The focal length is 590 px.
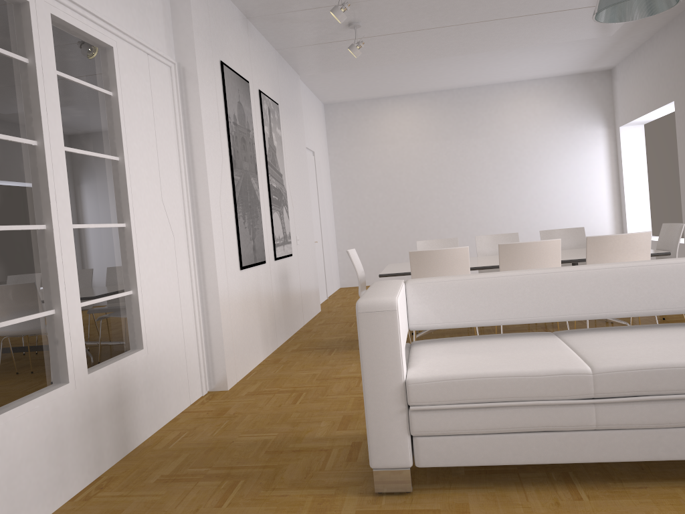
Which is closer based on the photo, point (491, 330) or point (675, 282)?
point (675, 282)

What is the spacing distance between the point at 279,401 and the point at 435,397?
1.89 meters

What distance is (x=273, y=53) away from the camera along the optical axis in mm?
6936

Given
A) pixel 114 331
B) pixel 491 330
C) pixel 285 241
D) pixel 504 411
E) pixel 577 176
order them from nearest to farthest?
pixel 504 411 → pixel 114 331 → pixel 491 330 → pixel 285 241 → pixel 577 176

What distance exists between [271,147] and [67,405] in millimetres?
4025

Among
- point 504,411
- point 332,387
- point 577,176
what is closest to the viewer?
point 504,411

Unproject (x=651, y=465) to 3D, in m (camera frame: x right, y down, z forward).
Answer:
(1.36, 0.97, 2.62)

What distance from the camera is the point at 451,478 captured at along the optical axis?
2671mm

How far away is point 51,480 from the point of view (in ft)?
8.83

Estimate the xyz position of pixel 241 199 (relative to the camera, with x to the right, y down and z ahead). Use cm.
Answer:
(-89, -40, 520)

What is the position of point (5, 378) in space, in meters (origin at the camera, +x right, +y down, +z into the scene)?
(-1.44, 0.57, 2.52)

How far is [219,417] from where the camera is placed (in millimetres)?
3885

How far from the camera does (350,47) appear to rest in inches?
250

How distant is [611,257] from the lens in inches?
180

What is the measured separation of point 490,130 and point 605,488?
358 inches

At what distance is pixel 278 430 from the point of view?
3.52m

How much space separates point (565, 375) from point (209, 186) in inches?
118

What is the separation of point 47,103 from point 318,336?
161 inches

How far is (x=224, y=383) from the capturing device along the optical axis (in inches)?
179

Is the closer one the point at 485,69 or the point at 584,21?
the point at 584,21

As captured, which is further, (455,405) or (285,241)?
(285,241)

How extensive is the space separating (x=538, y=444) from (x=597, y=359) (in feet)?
1.42

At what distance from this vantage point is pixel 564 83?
1062cm
